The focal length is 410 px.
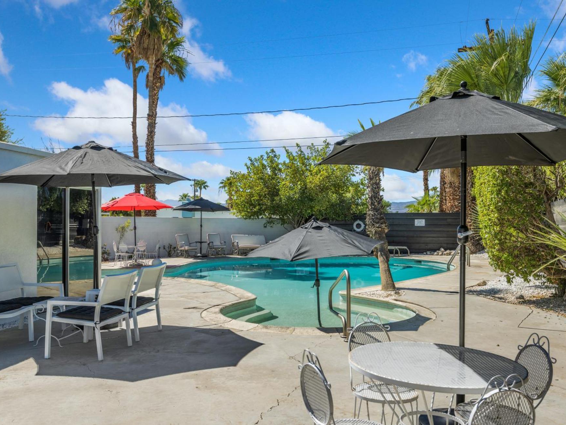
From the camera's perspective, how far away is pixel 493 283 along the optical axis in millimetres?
9210

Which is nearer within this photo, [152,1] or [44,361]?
[44,361]

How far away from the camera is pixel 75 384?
3.52 m

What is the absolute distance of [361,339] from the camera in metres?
3.03

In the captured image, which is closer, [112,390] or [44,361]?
[112,390]

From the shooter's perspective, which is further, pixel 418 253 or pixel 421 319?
pixel 418 253

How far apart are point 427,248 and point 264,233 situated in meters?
7.28

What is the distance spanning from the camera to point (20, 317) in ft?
17.7

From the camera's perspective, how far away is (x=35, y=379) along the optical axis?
3628 millimetres

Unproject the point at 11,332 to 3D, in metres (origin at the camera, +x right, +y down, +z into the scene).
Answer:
(-3.46, 1.53, 5.25)

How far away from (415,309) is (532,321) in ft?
5.35

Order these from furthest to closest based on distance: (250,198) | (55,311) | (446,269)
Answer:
(250,198) > (446,269) > (55,311)

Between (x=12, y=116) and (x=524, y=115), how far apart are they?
25.2 m

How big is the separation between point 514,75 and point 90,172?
8.41 meters

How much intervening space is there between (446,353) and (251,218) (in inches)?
589

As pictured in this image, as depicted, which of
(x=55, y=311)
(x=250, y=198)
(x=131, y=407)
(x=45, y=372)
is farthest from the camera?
(x=250, y=198)

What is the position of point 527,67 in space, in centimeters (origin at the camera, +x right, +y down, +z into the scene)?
(512, -303, 851)

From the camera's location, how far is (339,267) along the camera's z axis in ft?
49.9

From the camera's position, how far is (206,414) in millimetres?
2960

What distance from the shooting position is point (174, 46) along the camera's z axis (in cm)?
1890

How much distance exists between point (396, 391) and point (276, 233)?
16.8m

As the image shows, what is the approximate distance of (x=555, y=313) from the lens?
6.15 meters

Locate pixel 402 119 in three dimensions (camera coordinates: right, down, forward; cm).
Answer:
(77, -60, 262)
